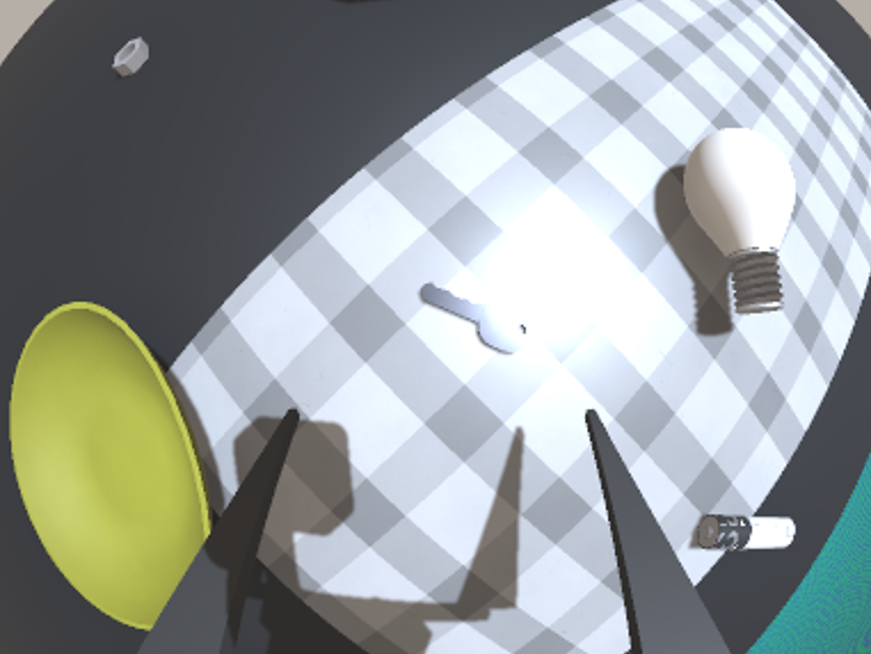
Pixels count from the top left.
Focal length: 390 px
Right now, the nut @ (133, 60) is 32 cm from the gripper tips.
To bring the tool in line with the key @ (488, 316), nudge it right.
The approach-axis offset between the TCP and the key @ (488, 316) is 5 cm.
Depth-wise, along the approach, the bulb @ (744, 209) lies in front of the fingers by 6 cm.
